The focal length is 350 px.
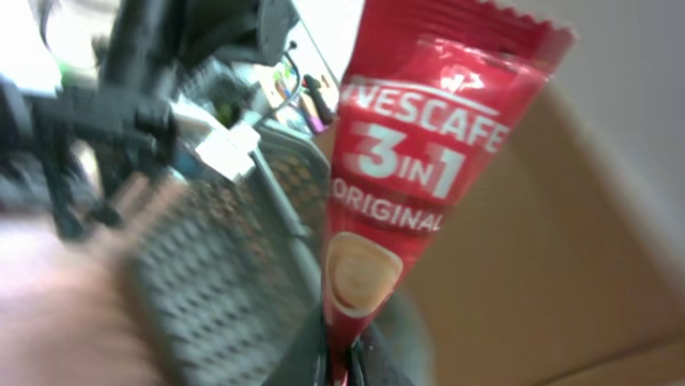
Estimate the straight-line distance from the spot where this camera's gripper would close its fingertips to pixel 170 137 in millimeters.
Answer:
229

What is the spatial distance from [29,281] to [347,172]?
0.48 meters

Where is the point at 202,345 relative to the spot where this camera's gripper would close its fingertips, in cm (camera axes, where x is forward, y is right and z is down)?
(35.1, -17.6, 16.4)

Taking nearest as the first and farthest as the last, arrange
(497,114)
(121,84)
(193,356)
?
1. (497,114)
2. (121,84)
3. (193,356)

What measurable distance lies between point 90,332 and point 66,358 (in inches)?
1.43

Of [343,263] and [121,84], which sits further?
[121,84]

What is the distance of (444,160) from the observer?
62mm

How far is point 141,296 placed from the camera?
18.80 inches

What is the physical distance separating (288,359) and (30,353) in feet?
1.43

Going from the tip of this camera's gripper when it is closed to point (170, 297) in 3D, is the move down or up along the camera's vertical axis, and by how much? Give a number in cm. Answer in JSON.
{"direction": "down", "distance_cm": 10.6}

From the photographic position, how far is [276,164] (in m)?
0.55

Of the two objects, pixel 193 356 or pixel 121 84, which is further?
pixel 193 356

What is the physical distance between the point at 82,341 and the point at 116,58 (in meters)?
0.33

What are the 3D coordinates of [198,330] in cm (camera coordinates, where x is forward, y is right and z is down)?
(44.7, -18.2, 18.0)

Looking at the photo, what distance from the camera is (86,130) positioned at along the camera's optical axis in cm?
20.8

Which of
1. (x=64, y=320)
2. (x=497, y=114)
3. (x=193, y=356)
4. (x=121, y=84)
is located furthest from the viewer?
(x=193, y=356)

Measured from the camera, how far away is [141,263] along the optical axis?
1.564ft

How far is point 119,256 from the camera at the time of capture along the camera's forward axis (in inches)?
19.37

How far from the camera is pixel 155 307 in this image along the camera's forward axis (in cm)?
46.9

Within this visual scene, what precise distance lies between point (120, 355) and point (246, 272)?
0.608ft

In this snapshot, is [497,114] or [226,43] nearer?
[497,114]

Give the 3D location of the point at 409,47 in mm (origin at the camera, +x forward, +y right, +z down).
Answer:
(60, 12, -25)

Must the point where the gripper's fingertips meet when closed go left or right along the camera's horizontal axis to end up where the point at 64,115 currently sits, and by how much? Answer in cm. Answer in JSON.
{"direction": "left", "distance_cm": 16.6}

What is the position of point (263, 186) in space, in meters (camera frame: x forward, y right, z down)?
(0.397, -0.086, -0.006)

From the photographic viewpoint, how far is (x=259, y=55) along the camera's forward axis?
26.6 centimetres

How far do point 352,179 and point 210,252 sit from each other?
41.1 cm

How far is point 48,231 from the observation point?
42.7cm
